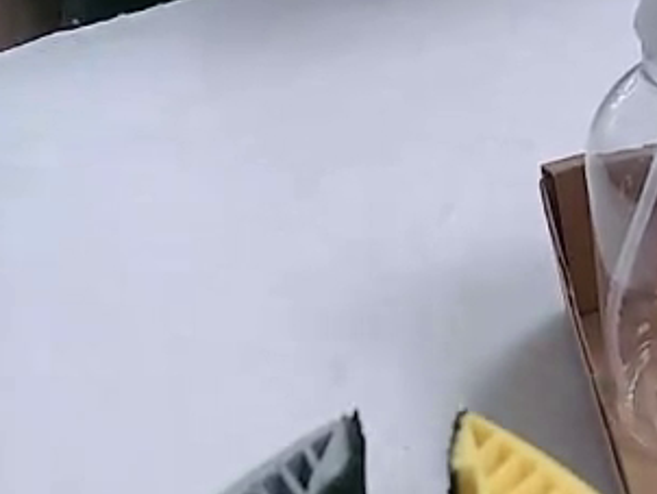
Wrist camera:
Input: Say the depth of the spot at (92, 29).
Output: roughly 16.7 inches
Input: What is the depth value of the spot at (397, 373)?
Output: roughly 10.3 inches
Input: From where the camera stands, is the spot at (159, 410) or the spot at (534, 471) closer?
Output: the spot at (534, 471)
Input: how far apart the spot at (92, 29) and the spot at (564, 192)
Output: roughly 10.4 inches
